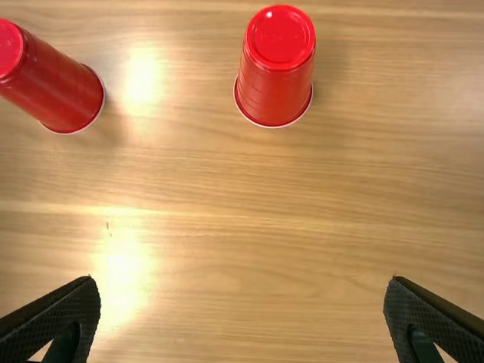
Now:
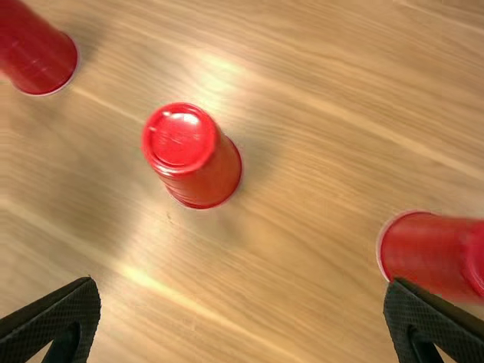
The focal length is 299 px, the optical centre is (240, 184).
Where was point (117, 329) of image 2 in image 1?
[48, 256]
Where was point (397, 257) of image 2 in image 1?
[241, 94]
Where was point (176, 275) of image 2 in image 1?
[80, 192]
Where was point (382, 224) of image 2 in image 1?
[232, 80]
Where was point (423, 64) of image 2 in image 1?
out of view
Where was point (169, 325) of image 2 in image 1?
[89, 233]
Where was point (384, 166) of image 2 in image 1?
[218, 33]
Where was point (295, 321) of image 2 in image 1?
[190, 186]
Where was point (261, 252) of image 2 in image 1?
[142, 143]
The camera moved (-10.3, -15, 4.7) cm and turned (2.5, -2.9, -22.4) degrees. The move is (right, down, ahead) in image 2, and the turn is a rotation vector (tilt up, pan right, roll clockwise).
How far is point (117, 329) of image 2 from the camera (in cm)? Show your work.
In image 1: (48, 256)
Lens distortion: small
Without the rotation = (48, 256) rotated by (-2.5, 2.9, 22.4) degrees = (53, 193)
Shift in y = 193 − 329 = -136 px
Pixels from centre = 193 − 184 = 9 px
Depth = (focal length × move down − pixels from centre × move ahead) ÷ shift = (299 × (-15) − 9 × 4.7) ÷ (-136) = (-4485 − 42.3) ÷ (-136) = -4527.3 ÷ (-136) = 33.3 cm
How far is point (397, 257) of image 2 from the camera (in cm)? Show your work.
In image 1: (241, 94)
Lens distortion: small
Without the rotation = (241, 94) rotated by (-2.5, 2.9, 22.4) degrees = (287, 117)
Shift in y = 117 − 257 = -140 px
Pixels from centre = 117 − 184 = -67 px
Depth = (focal length × move down − pixels from centre × move ahead) ÷ shift = (299 × (-15) − (-67) × 4.7) ÷ (-140) = (-4485 − (-314.9)) ÷ (-140) = -4170.1 ÷ (-140) = 29.8 cm
